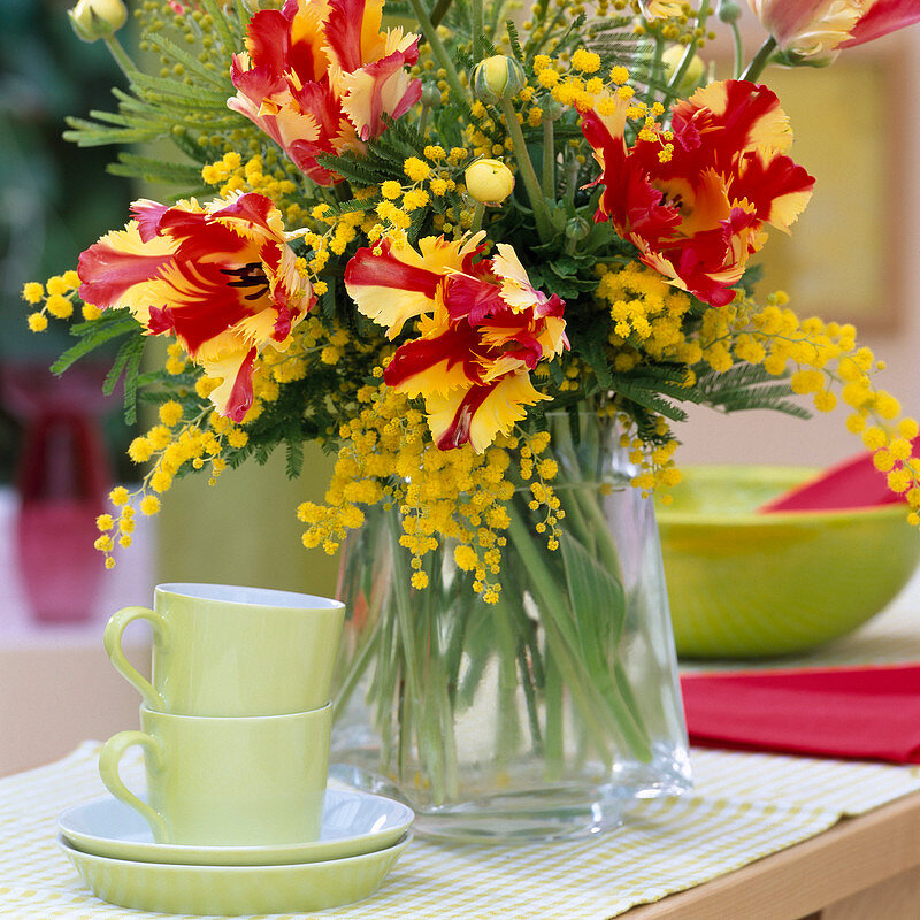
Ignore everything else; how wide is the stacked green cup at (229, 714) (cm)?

10.1 centimeters

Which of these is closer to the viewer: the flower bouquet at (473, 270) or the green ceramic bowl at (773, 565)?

the flower bouquet

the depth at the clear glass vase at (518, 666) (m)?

1.051 meters

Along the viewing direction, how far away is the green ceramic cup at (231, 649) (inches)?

38.7 inches

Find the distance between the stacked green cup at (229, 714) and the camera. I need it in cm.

98.6 centimeters

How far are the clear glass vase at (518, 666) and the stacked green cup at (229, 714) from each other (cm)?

13.1 centimeters

